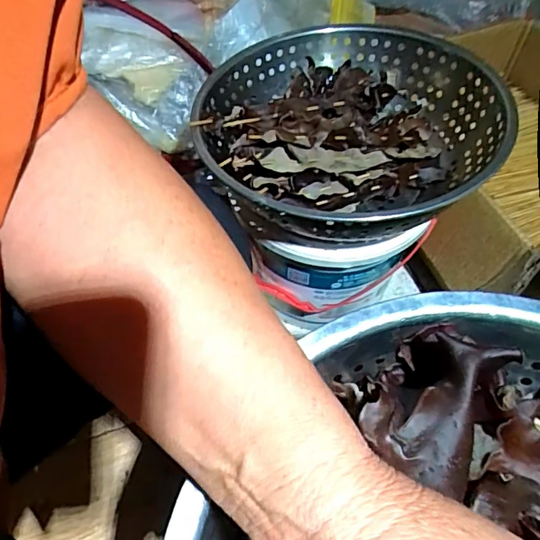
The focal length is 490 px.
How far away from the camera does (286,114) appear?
0.54 m

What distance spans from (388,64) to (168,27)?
320 mm

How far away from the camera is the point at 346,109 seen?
0.56 meters

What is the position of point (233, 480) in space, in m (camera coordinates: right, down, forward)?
(-0.013, 0.075, 0.174)

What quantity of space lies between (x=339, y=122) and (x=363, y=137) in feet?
0.10

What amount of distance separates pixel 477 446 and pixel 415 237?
0.32 m

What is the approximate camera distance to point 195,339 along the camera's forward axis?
17.9 centimetres

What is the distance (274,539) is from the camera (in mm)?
166

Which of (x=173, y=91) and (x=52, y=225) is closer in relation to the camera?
(x=52, y=225)

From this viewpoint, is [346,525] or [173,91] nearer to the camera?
[346,525]

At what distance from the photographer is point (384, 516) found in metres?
0.15

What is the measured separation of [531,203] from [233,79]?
440 millimetres

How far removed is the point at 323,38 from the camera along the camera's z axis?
611mm

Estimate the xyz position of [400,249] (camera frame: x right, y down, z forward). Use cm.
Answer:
(15.1, -2.3, 56.6)

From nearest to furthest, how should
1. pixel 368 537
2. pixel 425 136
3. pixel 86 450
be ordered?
1. pixel 368 537
2. pixel 425 136
3. pixel 86 450

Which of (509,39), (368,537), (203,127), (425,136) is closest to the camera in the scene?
(368,537)

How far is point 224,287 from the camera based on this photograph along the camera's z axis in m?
0.19

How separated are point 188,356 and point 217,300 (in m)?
0.02

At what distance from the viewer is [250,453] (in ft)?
0.56

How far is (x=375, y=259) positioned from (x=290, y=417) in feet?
1.37

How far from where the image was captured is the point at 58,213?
0.19 metres

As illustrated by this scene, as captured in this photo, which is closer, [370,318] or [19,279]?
[19,279]

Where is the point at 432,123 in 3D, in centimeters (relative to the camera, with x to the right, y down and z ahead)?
(20.2, -18.2, 60.7)
